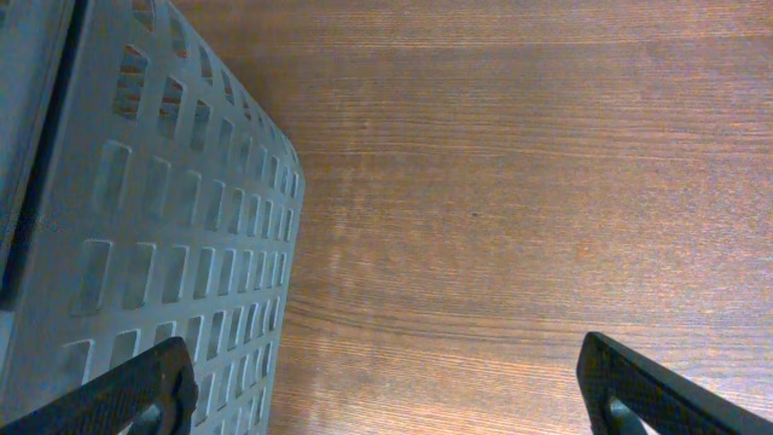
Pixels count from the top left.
[request] How far should the end effector advance along its axis to be level with the grey perforated basket @ 160,239?
[reply] 80 mm
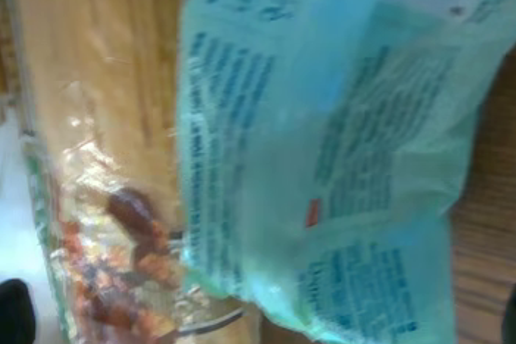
[request] How far should the end effector advance along its axis to be level with the soft green packet @ 347,46?
[reply] 10 mm
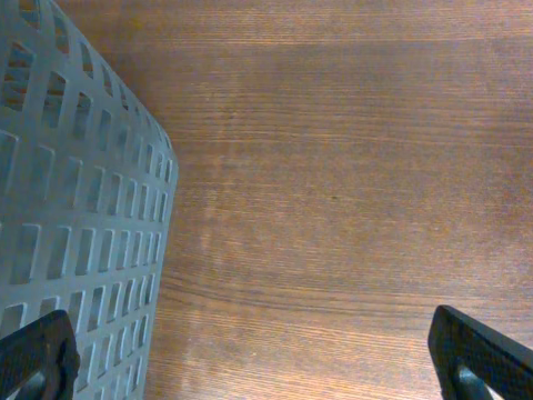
[request] How far should the end effector advance along its axis to be level with the grey slotted basket @ 42,242?
[reply] 75 mm
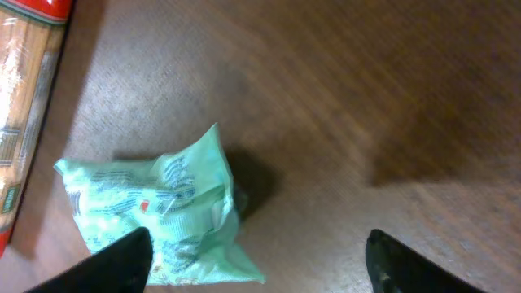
[request] How far should the end effector advance along its axis to be level with the green packet @ 165,194?
[reply] 21 mm
